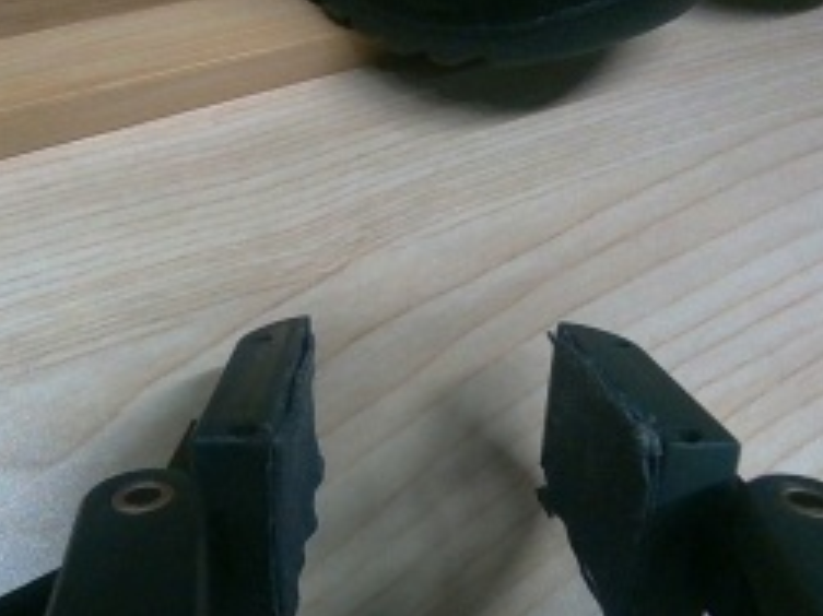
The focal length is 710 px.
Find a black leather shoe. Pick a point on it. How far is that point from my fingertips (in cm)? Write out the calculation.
Where the fingertips would meet: pixel (428, 408), depth ≈ 11.4 cm
Black leather shoe: pixel (503, 14), depth ≈ 12.6 cm
Forward = object depth − fingertip depth = 12.6 − 11.4 = 1.2 cm
Right of the fingertips ≈ 1.5 cm
Down from the fingertips ≈ -6.9 cm
Total distance = √(forward² + right² + down²) = √(1.2² + 1.5² + (-6.9)²) = 7.2 cm
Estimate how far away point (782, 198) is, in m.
0.153
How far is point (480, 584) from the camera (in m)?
0.103
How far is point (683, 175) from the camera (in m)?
0.152
